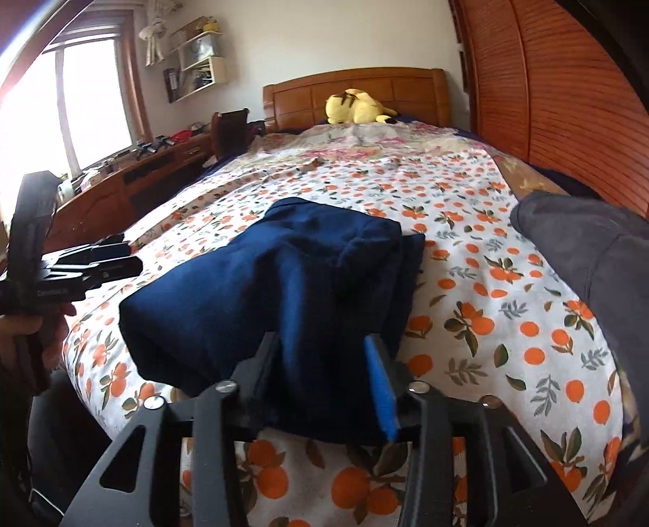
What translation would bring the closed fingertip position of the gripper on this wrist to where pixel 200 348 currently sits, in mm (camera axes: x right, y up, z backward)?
(-85, -13, -23)

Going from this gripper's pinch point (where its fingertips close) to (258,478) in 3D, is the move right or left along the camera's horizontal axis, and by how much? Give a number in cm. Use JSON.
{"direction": "left", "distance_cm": 4.6}

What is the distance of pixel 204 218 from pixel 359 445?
23.93 inches

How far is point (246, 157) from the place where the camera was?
4.219 ft

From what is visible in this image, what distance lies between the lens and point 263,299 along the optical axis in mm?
163

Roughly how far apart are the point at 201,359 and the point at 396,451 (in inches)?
5.80

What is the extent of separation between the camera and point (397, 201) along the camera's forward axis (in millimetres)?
491

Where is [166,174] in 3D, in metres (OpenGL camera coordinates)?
(-1.072, 0.696, -1.370)

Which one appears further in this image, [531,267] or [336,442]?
[531,267]

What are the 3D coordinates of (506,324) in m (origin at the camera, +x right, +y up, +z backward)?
(0.185, -0.048, -0.198)

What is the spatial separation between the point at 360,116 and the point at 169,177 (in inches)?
54.51

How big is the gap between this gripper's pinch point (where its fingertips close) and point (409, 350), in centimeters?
10.7

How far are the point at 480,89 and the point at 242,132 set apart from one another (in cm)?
162.3

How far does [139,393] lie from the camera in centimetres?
19.4

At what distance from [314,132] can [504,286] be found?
1.589 meters

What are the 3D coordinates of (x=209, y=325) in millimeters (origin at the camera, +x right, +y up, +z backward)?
(-78, -34, -158)

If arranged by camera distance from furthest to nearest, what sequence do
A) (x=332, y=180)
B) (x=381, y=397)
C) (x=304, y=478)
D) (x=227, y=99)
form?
(x=227, y=99) → (x=332, y=180) → (x=304, y=478) → (x=381, y=397)

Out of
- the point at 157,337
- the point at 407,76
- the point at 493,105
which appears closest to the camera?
the point at 157,337

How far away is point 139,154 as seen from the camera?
4.387 ft

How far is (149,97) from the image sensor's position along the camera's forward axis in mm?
1353

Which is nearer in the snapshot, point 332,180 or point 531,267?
point 531,267

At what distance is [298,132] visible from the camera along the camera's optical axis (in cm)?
162.4

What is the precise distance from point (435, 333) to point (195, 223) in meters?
0.575

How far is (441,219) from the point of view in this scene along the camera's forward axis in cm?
40.8

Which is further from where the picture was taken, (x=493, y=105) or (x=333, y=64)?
(x=333, y=64)

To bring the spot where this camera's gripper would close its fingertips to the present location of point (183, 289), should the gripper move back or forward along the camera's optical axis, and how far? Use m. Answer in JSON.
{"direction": "forward", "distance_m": 0.049}

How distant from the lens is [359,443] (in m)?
0.140
